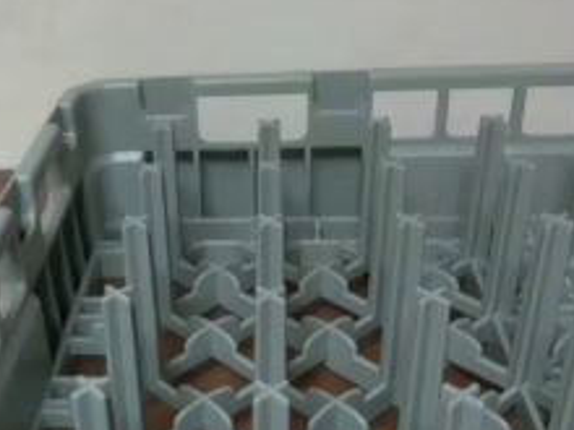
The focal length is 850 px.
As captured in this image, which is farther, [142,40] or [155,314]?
[142,40]

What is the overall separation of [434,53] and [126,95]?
9.06 inches

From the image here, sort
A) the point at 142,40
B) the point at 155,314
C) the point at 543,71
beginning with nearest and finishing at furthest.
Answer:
1. the point at 155,314
2. the point at 543,71
3. the point at 142,40

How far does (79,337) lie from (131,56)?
0.825 ft

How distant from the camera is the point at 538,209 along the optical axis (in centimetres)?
46.2

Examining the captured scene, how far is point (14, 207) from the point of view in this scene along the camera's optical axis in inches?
13.49

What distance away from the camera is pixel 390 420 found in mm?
355

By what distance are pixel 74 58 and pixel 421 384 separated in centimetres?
38.1

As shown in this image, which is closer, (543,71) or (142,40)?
(543,71)

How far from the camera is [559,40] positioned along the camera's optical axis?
60.6 cm

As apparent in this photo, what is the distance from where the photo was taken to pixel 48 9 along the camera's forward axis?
56.7 cm

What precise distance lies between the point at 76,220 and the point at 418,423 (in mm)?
213

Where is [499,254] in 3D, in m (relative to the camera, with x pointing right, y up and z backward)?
(0.094, -0.019, -0.408)

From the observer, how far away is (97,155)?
1.545ft

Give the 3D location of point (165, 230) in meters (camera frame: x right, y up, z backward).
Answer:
(-0.064, -0.008, -0.440)

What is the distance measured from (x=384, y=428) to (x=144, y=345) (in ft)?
0.343

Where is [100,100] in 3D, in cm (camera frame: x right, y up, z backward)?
(-10.4, 6.4, -46.6)

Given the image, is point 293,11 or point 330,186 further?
point 293,11

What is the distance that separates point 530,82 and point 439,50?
14.0 centimetres

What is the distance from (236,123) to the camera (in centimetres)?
49.0

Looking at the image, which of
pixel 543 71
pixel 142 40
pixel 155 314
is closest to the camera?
pixel 155 314

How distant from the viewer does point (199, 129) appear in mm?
488

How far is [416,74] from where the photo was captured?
0.475m
